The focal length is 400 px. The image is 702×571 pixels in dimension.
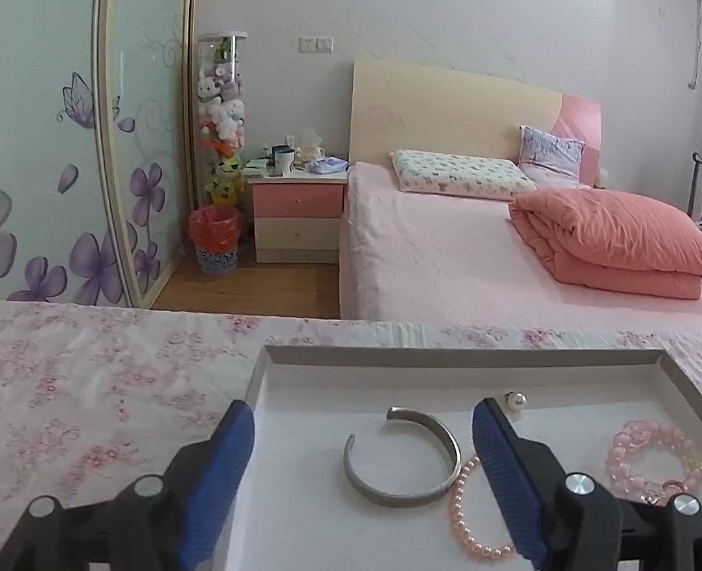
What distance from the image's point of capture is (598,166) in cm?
206.5

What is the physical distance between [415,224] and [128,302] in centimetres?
116.6

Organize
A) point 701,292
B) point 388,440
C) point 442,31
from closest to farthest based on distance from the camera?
1. point 388,440
2. point 701,292
3. point 442,31

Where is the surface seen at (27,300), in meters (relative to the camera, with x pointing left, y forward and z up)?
(0.894, 0.828, -0.025)

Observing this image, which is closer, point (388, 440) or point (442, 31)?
point (388, 440)

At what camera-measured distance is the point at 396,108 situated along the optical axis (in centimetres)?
189.1

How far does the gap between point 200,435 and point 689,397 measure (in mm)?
356

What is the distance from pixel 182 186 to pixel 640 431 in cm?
214.8

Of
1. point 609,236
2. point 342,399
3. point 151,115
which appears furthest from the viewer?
point 151,115

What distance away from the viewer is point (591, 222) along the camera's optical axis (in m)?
0.99

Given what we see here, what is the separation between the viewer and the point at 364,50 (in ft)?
5.93

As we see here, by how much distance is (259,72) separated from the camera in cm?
184.4

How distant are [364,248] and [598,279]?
723mm

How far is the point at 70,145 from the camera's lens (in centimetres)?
97.5

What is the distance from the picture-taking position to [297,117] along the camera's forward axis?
1975 millimetres

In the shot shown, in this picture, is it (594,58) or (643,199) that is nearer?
(643,199)

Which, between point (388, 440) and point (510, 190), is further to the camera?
point (510, 190)

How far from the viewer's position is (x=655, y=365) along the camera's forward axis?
0.26m

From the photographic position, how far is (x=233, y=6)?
1.65m

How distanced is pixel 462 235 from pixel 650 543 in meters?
1.32

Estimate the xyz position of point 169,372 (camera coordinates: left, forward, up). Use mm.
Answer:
(132, 264, -62)

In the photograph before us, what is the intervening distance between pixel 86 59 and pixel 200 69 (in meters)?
0.79

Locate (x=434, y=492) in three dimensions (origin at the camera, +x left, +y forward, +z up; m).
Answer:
(-0.043, 0.183, -0.106)
